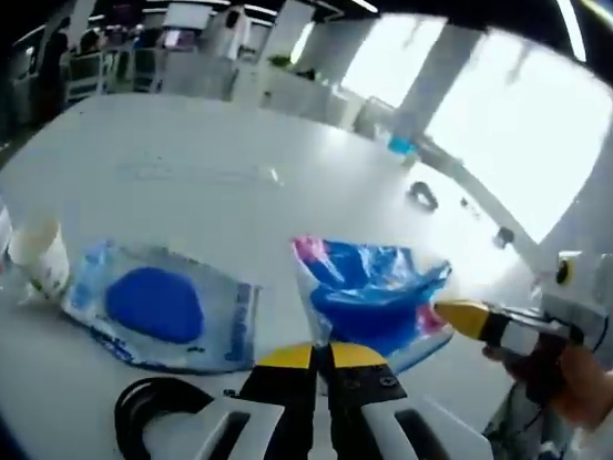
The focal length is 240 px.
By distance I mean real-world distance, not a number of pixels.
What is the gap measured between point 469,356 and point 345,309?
0.38 m

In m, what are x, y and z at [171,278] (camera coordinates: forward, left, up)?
(0.216, 0.144, -0.050)

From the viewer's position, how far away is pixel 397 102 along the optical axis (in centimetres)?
268.6

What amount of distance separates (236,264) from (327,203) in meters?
0.25

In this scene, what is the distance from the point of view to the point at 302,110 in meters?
1.45

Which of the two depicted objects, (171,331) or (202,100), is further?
(202,100)

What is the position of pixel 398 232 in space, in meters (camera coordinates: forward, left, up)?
(0.510, -0.210, -0.004)

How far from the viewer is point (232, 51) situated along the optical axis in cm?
181.2

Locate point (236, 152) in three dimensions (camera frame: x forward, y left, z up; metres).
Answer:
(0.502, 0.160, 0.178)

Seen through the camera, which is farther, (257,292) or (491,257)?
(491,257)

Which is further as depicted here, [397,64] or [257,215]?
[397,64]

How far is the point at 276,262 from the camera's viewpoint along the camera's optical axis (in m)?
0.31

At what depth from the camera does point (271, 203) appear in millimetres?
403

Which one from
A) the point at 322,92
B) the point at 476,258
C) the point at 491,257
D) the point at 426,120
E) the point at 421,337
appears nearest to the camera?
the point at 421,337

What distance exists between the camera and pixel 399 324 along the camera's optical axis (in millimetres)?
135

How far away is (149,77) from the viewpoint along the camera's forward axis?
163.0 centimetres

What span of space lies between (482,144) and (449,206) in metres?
1.54

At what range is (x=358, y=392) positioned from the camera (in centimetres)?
6.2

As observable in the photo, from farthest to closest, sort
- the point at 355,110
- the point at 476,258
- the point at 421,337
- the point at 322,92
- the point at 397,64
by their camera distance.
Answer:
1. the point at 355,110
2. the point at 397,64
3. the point at 322,92
4. the point at 476,258
5. the point at 421,337

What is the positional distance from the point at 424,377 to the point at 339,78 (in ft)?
15.15

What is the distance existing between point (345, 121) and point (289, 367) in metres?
3.77

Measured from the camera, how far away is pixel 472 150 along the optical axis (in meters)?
1.81

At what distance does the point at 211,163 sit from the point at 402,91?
3.15 meters
